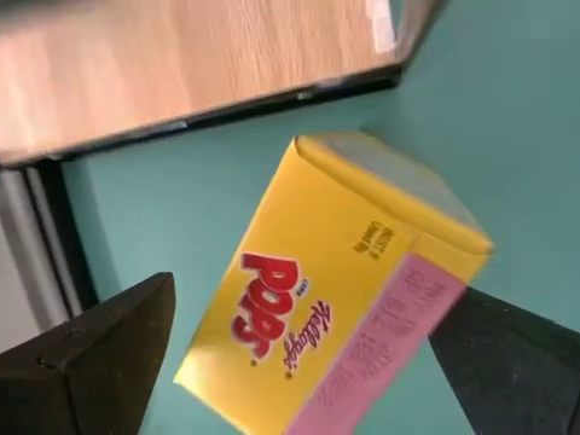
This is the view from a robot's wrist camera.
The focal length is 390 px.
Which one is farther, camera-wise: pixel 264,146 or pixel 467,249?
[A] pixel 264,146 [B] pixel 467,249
A

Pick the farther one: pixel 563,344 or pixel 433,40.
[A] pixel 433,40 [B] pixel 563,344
A

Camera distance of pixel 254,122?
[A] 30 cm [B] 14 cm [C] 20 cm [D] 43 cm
C

